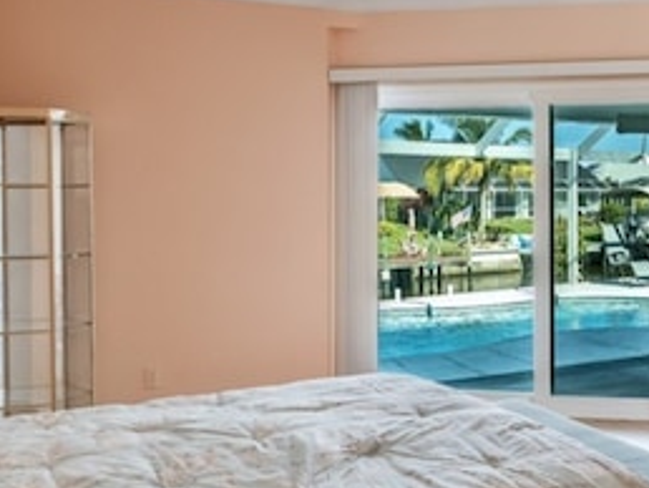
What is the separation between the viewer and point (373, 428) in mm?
2389

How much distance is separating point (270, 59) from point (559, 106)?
5.83 feet

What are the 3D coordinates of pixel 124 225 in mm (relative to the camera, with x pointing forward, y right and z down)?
(4935, -1045, -115)

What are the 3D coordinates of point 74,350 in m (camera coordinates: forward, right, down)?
(4.63, -1.20, 0.52)

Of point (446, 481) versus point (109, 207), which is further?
point (109, 207)

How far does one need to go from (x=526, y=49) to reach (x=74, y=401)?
10.3 feet

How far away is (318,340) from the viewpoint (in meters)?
5.27

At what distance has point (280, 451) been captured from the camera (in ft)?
7.41

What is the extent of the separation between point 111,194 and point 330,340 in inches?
59.7

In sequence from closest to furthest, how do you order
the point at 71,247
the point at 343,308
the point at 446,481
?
the point at 446,481
the point at 71,247
the point at 343,308

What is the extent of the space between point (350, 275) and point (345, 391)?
2.50 metres

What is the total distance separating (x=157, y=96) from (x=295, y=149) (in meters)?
0.82

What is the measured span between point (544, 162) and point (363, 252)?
126 cm

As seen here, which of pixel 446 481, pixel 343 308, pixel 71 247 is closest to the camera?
pixel 446 481

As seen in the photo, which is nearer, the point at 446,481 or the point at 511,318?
the point at 446,481

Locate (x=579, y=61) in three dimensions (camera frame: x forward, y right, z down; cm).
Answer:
(482, 152, -109)

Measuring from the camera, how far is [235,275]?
16.8ft

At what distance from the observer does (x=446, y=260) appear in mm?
5479

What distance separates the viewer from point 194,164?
502cm

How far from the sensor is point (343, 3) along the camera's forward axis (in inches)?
202

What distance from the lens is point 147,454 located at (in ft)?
7.55

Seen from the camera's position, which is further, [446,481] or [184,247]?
[184,247]

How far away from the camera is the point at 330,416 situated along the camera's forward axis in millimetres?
2554
